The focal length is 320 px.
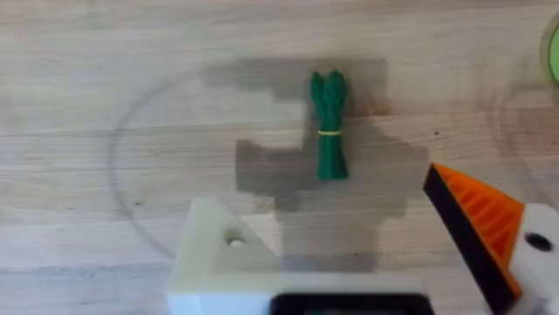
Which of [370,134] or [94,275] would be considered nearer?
[370,134]

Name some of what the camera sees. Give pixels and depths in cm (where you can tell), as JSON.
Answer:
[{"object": "table", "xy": [262, 105], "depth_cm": 30.1}, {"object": "bare white holder", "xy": [222, 254]}]

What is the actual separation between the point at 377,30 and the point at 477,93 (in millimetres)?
110

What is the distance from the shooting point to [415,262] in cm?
32.4

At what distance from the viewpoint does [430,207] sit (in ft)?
1.029

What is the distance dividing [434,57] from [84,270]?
1.327 ft

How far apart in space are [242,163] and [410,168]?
0.163 meters

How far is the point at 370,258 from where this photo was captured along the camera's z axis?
324 mm

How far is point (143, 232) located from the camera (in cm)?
32.2

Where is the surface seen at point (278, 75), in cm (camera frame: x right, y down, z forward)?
(0.1, -7.9, 29.6)

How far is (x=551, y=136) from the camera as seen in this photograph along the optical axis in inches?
11.87

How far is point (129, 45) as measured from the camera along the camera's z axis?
0.294m

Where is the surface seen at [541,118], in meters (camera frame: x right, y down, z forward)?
(0.249, -0.040, 0.299)

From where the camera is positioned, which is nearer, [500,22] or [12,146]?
[500,22]

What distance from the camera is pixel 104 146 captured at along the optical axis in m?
0.309

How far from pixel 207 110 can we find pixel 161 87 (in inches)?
1.90

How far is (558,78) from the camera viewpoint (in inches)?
11.31
